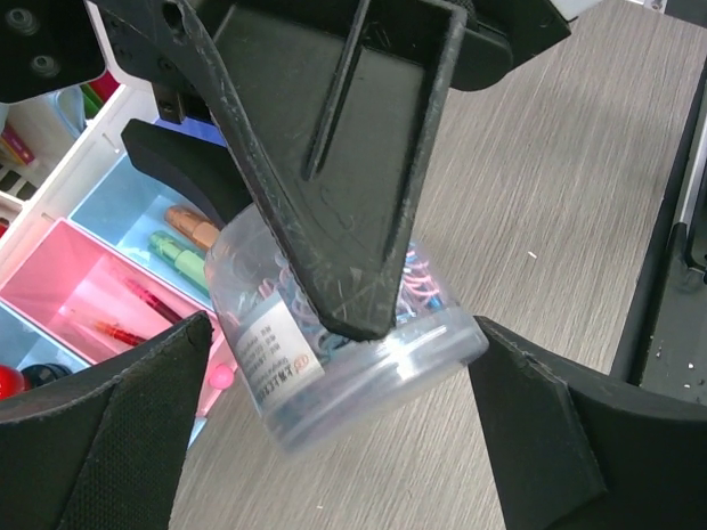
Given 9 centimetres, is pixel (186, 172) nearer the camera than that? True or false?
False
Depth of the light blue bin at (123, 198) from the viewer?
Approximately 38.6 centimetres
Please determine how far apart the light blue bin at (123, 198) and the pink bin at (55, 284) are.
Approximately 9.0 centimetres
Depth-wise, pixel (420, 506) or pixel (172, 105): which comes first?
Pixel (172, 105)
